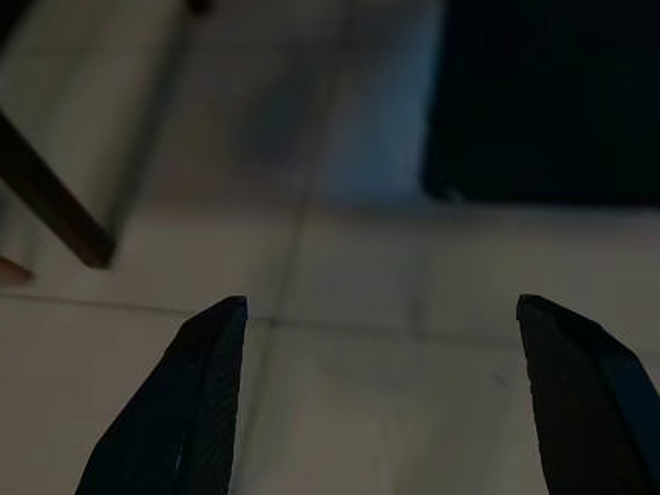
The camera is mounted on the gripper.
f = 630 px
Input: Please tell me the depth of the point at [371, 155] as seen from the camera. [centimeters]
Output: It's about 100.5 centimeters away.
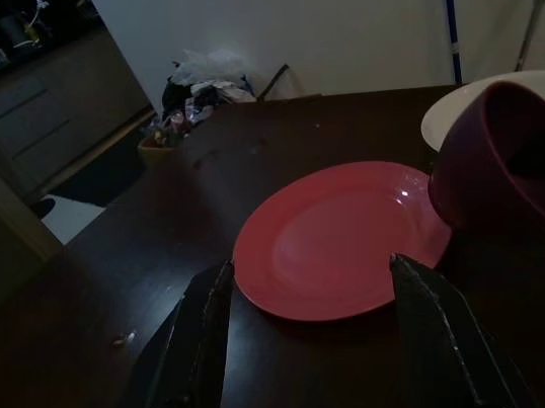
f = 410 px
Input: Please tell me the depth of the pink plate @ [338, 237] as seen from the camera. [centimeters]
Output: It's about 40.2 centimeters away.
